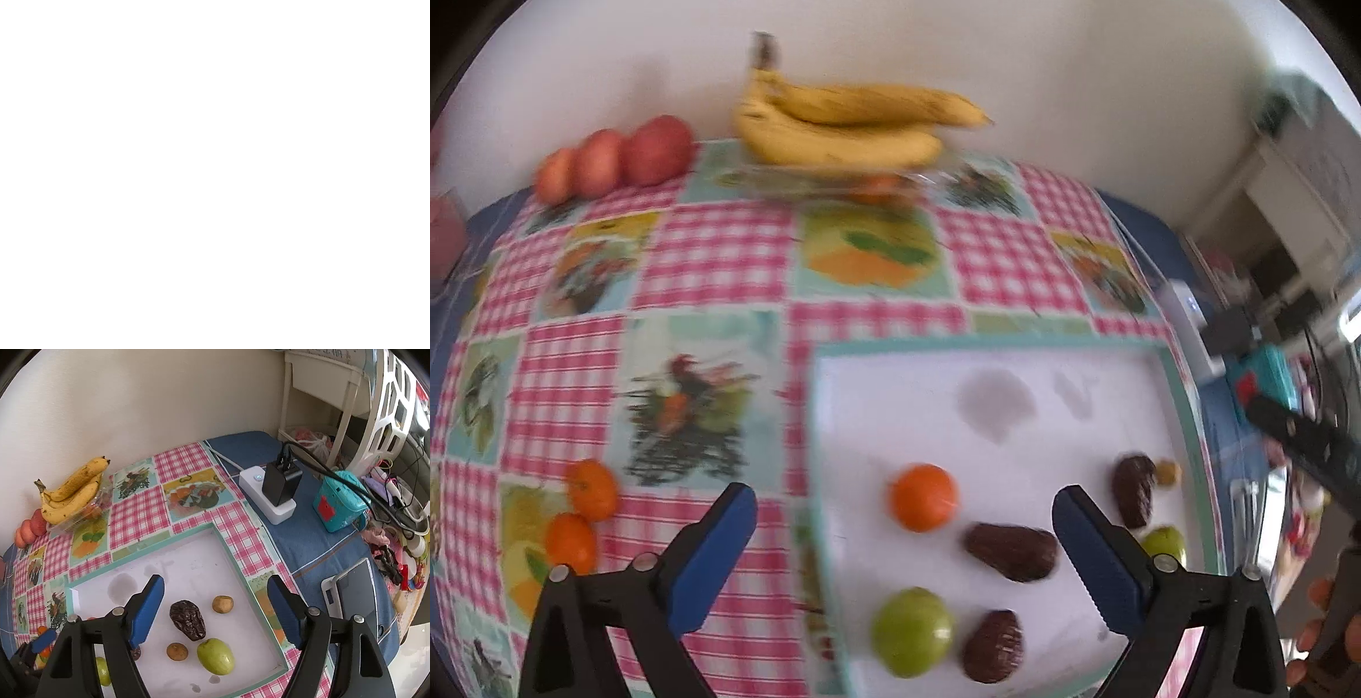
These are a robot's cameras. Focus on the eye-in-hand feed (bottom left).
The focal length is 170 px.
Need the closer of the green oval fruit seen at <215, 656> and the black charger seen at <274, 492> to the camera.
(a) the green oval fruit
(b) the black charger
a

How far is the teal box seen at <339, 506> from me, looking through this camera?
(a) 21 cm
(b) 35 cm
a

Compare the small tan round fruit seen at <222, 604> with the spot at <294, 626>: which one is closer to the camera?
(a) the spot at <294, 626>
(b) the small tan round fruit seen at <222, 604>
a

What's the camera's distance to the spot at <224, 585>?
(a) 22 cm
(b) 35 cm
a

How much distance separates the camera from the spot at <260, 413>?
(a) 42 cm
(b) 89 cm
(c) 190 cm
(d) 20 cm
a

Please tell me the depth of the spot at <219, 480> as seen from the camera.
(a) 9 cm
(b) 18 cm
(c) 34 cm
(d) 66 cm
c

